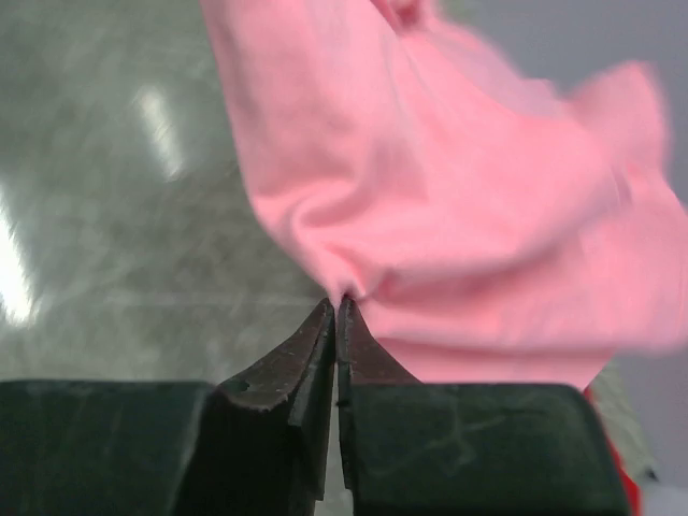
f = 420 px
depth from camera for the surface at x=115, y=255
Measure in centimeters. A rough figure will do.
40 cm
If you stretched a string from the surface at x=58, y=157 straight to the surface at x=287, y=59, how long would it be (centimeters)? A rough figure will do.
33 cm
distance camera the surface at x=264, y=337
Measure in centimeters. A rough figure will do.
44 cm
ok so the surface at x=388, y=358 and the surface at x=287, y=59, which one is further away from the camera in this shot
the surface at x=287, y=59
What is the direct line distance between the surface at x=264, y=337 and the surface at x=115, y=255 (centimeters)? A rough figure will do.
16 cm
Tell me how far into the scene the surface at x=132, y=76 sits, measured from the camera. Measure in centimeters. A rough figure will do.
44 cm
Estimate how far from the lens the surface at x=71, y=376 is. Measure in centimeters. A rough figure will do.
37 cm
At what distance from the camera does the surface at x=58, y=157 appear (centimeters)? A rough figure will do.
40 cm
